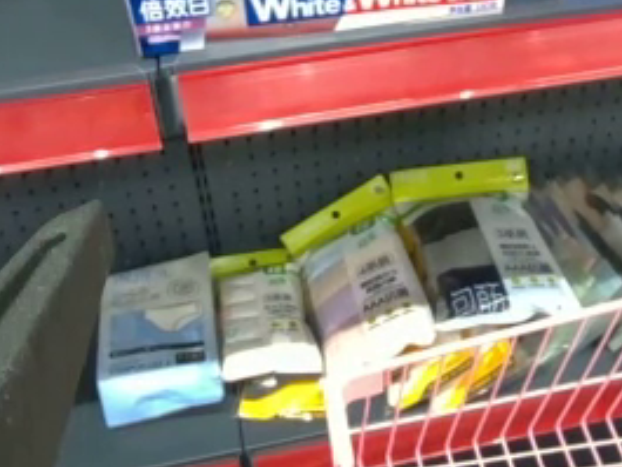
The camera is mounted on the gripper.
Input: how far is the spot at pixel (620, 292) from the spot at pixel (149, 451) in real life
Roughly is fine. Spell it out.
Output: five hundred eighteen millimetres
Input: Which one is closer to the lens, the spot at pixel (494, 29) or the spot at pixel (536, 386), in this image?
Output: the spot at pixel (494, 29)
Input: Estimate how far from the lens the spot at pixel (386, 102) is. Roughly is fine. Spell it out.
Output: four hundred sixty-eight millimetres
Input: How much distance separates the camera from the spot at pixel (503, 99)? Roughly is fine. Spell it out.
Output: eight hundred ninety millimetres
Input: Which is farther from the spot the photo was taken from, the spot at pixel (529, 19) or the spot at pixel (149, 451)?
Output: the spot at pixel (149, 451)
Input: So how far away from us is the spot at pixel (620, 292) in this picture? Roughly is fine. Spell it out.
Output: eight hundred twenty-two millimetres
